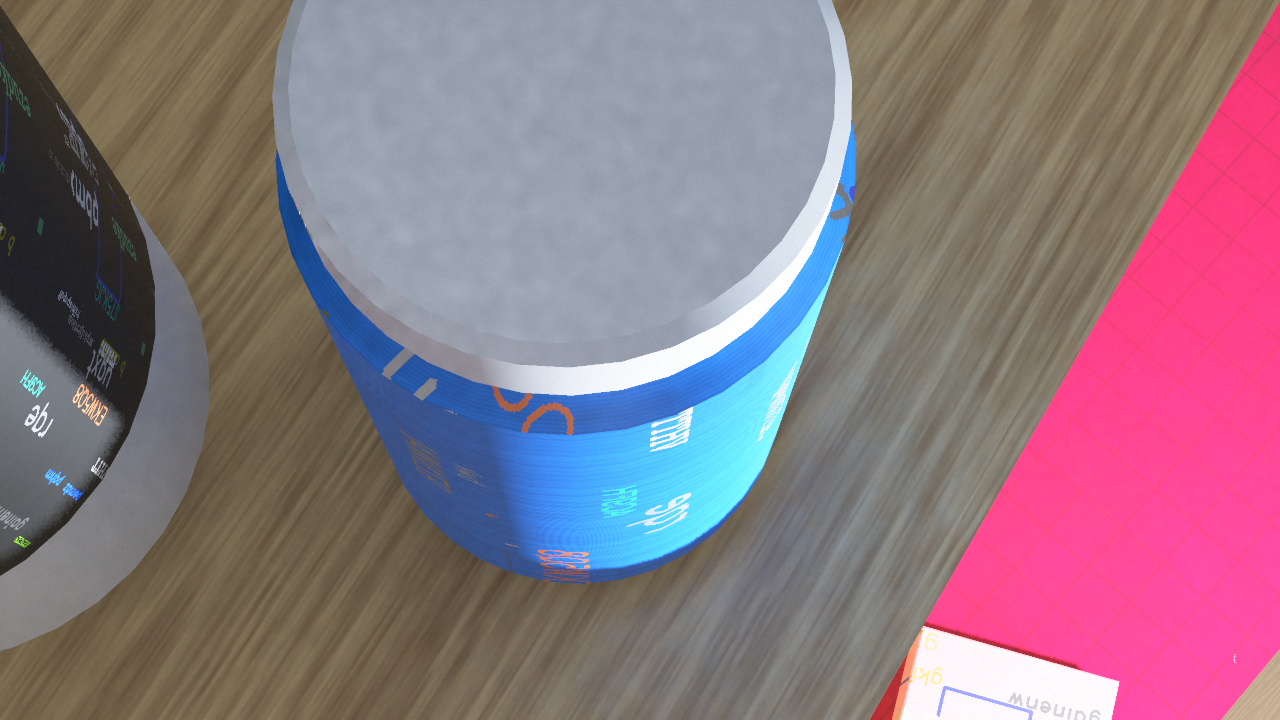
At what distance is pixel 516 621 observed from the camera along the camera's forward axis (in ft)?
1.019

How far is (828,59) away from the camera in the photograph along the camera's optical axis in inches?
7.90

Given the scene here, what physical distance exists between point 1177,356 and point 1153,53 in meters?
0.589

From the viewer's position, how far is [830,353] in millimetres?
324

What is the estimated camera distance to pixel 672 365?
0.658ft

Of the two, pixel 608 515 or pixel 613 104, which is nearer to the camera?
pixel 613 104

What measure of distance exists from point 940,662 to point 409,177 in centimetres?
67.3

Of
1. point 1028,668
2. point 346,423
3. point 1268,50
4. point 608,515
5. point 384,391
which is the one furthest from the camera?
point 1268,50

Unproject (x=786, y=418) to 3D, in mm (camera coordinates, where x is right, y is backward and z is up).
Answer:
(25, -321, -10)

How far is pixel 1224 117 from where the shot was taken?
0.939 m

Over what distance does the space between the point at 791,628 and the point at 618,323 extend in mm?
131

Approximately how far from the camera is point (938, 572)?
314 millimetres

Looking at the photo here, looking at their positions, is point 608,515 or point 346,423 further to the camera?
point 346,423

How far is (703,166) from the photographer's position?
197 millimetres

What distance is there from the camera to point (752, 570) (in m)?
0.314

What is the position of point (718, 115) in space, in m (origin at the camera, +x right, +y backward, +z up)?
(0.008, -0.199, 0.026)

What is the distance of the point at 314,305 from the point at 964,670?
564 millimetres
